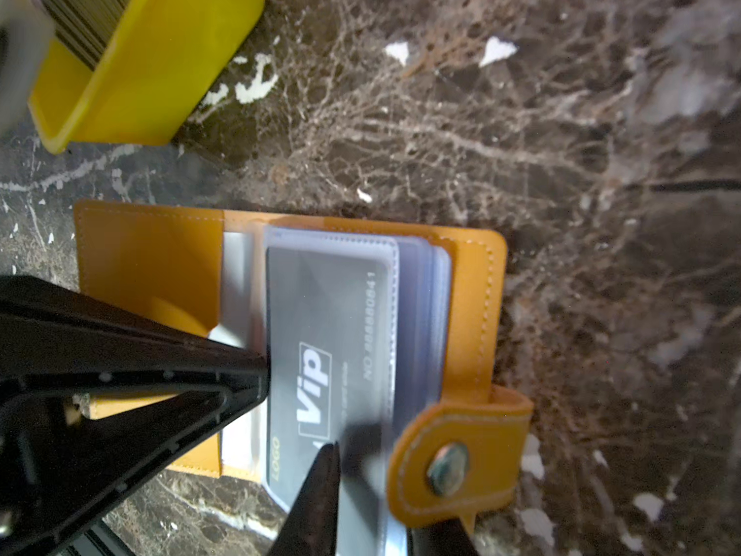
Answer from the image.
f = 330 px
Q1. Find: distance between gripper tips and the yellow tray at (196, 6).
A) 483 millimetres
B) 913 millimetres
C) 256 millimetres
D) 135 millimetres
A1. D)

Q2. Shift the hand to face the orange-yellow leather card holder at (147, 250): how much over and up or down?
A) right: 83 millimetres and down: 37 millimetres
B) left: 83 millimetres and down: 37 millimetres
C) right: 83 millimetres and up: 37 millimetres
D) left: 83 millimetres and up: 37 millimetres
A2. D)

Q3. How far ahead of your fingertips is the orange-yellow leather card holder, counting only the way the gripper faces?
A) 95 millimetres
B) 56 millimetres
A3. B)

